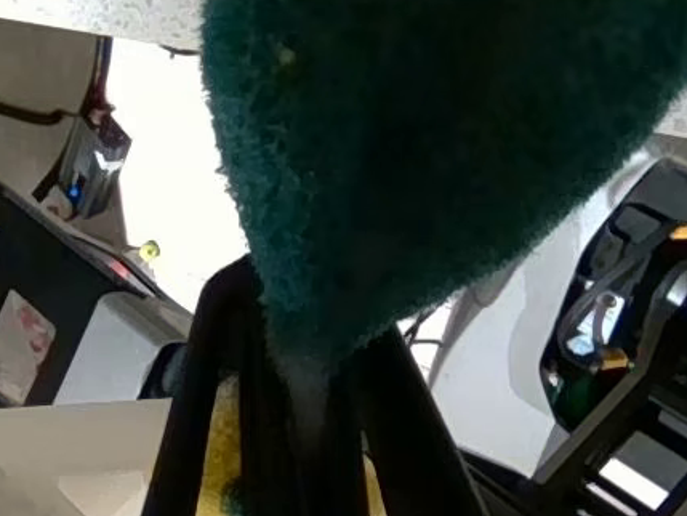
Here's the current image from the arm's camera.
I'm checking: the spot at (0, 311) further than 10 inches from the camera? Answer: yes
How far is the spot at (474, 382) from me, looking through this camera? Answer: It's about 118.8 centimetres away.
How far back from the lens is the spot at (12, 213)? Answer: 59.7 centimetres or so.
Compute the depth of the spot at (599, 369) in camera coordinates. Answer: The spot at (599, 369) sits about 109.1 centimetres away.
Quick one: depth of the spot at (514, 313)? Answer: Maybe 112.9 centimetres.
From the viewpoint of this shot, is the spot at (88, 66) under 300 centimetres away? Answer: yes
